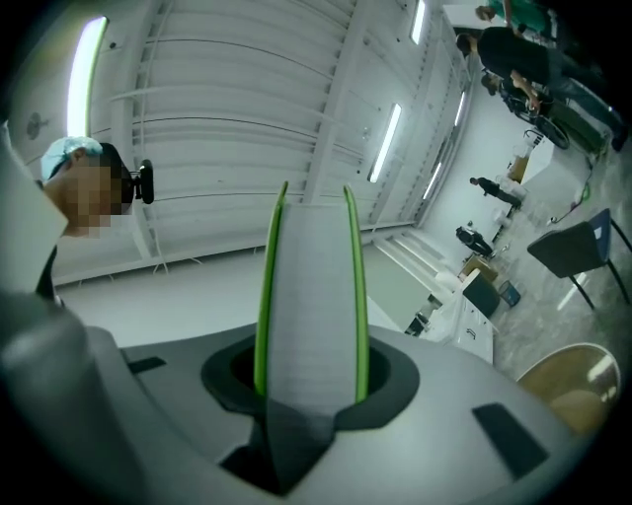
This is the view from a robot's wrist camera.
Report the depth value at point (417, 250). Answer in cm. 360.9 centimeters
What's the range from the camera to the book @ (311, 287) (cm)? 6.9 centimeters
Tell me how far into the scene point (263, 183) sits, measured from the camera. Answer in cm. 160.1 centimeters
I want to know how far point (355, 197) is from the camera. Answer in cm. 268.0 centimeters
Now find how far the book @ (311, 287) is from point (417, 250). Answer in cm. 449.1 centimeters
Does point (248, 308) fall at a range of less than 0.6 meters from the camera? no
